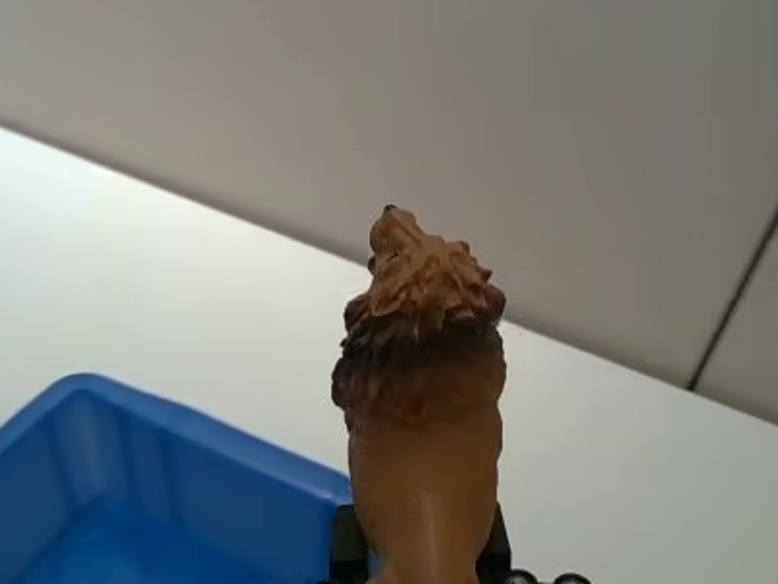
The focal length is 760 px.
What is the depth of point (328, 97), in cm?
48.3
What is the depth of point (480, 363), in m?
0.144
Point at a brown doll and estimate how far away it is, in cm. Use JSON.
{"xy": [422, 365], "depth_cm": 14.2}
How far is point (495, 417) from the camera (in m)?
0.150
